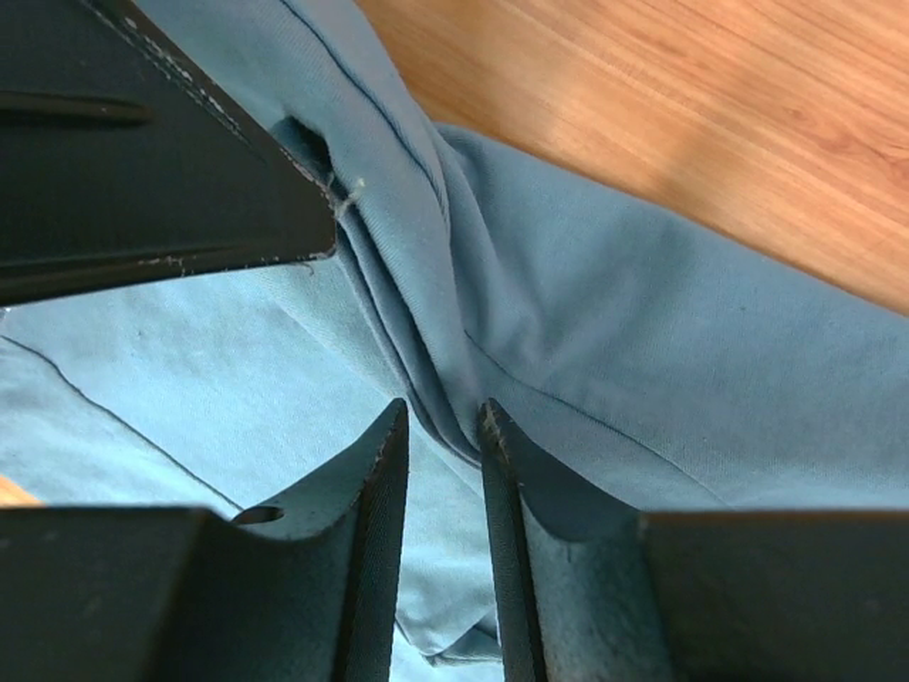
(1) How far ahead of the fingertips is the cloth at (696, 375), measured along the gripper's pointing direction?
Solution: approx. 0.7 cm
(2) distance left right from fingers to the cloth?
Solution: right: 6.8 cm
